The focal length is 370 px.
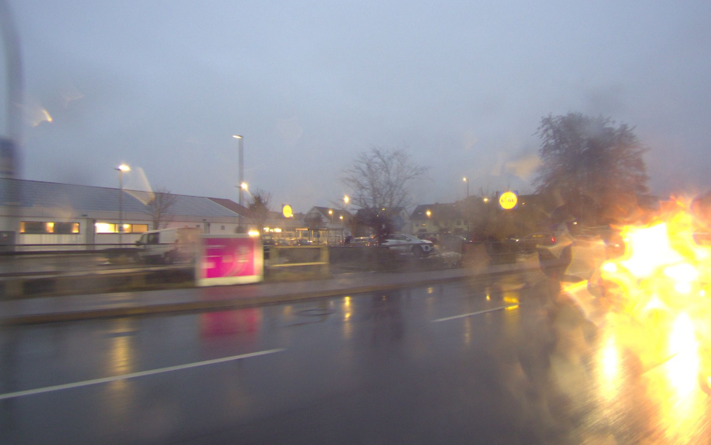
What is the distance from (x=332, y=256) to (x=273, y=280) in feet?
31.1

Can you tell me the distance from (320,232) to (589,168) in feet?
110

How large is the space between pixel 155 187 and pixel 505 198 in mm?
32917

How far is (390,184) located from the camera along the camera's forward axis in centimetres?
2266

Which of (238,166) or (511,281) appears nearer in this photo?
(238,166)

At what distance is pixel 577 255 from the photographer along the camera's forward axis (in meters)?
23.7

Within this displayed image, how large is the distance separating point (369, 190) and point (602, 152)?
1464 inches

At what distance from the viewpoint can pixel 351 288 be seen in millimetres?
10288

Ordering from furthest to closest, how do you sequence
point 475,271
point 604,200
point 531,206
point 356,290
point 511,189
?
point 531,206, point 604,200, point 511,189, point 475,271, point 356,290

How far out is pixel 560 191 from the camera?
45.0m

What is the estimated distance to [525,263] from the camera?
17492 mm

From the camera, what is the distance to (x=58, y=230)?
32.3 m

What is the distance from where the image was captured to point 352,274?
40.5 ft

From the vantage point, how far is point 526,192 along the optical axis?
5118cm

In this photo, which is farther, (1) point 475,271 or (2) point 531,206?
(2) point 531,206

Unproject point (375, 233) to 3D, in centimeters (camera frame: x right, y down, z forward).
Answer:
(124, 66, 2320)

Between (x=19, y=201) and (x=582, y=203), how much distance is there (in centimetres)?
3645

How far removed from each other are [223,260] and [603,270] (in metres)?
9.84

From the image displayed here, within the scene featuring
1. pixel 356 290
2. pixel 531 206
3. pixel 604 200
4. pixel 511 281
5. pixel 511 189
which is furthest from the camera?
pixel 531 206

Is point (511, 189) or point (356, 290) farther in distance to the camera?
point (511, 189)

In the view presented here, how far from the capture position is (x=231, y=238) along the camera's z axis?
10.8 m

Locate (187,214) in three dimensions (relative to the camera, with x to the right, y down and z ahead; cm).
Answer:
(-1914, -86, 4226)

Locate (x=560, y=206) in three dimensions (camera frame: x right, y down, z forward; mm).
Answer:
(25167, -1947, 45421)
